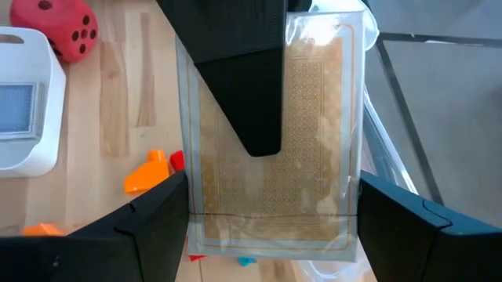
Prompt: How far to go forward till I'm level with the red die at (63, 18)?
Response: about 0.310m

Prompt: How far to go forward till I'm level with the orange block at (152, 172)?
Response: about 0.236m

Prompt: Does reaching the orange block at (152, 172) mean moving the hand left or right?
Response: left

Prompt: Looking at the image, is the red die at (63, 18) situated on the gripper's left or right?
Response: left

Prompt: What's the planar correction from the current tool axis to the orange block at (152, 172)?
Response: left: 0.152m / down: 0.120m

